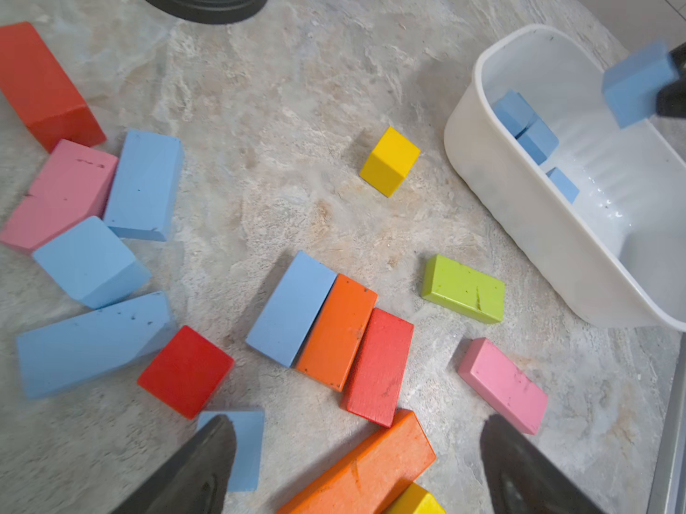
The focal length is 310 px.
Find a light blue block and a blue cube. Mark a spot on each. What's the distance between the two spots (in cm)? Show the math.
Light blue block: at (147, 177), depth ≈ 17.7 cm
Blue cube: at (635, 79), depth ≈ 20.0 cm
Offset in the image plane ≈ 30.3 cm
Depth offset = 20.0 - 17.7 = 2.3 cm
Total distance = √(offset in the image plane² + depth offset²) = √(30.3² + 2.3²) = 30.4 cm
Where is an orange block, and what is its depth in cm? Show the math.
Location: (340, 326)
Edges: (315, 322), (360, 341)
Span in pixels = √((360 - 315)² + (341 - 322)²) = 49 px
Actual span ≈ 2.9 cm
Depth = focal length · actual span / span in pixels = 310 · 2.9 / 49 = 18.3 cm
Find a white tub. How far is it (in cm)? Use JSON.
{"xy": [629, 252], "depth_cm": 30.9}
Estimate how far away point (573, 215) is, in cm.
20.7
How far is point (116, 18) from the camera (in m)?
0.218
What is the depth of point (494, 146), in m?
0.224
